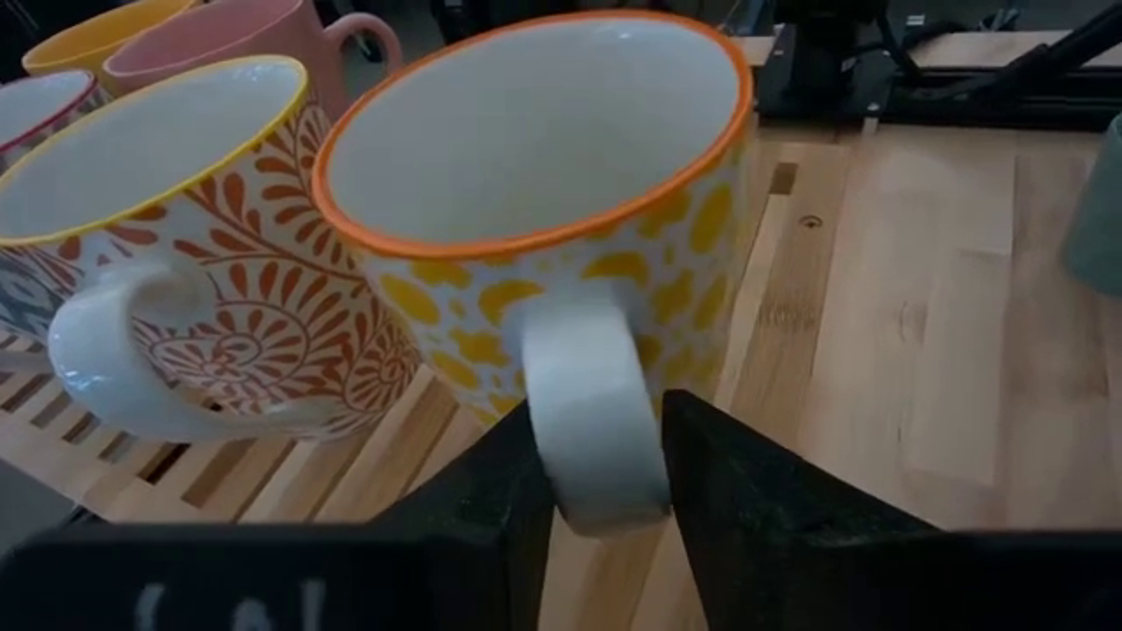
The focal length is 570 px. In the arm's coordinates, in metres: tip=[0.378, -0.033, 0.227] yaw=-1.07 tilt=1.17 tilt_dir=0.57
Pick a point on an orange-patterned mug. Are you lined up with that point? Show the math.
Orange-patterned mug: pixel (193, 279)
Spot straight below the gripper: (617, 418)
Offset right in the picture ≈ -0.094 m
Offset up in the picture ≈ 0.034 m
Picture right, in the arm's axes = (cos(yaw), sin(yaw)) = (cos(-1.07), sin(-1.07)) = (0.480, -0.877)
Picture up, in the arm's axes = (-sin(yaw), cos(yaw)) = (0.877, 0.480)
Move = offset right * picture right + offset up * picture up = -0.094 * (0.480, -0.877) + 0.034 * (0.877, 0.480) = (-0.015, 0.099) m
New position = tip + move = (0.378, -0.033) + (-0.015, 0.099) = (0.363, 0.066) m
Length of the move = sqrt((-0.015)^2 + 0.099^2) = 0.100 m
Lined up (within 0.02 m)? 0.100 >= 0.02, so no
